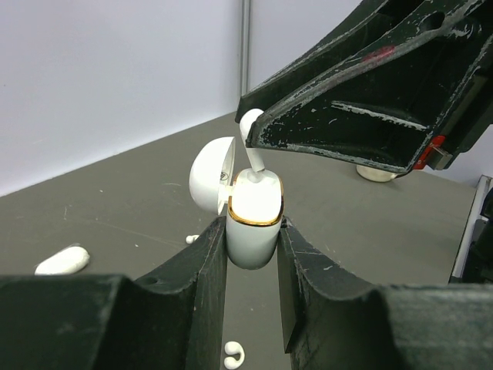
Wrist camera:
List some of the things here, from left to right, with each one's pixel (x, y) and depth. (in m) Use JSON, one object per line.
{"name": "small white plastic part", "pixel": [72, 259], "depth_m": 0.416}
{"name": "white round object", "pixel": [211, 172], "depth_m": 0.122}
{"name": "white round object", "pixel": [254, 215], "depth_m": 0.117}
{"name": "small white plastic part", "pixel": [256, 160], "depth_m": 0.138}

